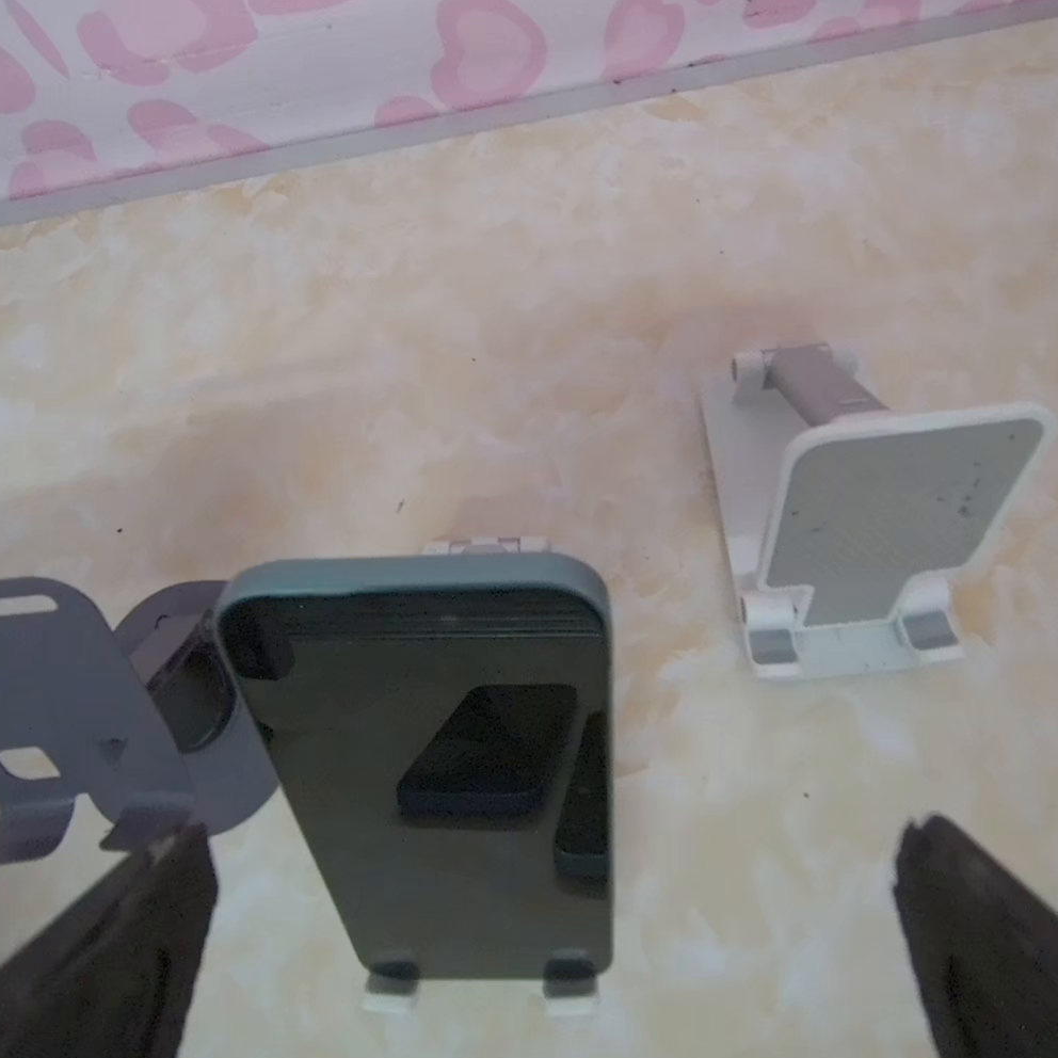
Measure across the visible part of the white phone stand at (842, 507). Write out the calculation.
True span ~ 9.6 cm
Opposite edges: (721, 521), (1017, 488)
Span in pixels = sqrt((1017 - 721)**2 + (521 - 488)**2) = 298 px
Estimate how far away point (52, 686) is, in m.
0.182
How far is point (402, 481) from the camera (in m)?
0.284
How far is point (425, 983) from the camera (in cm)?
22.4
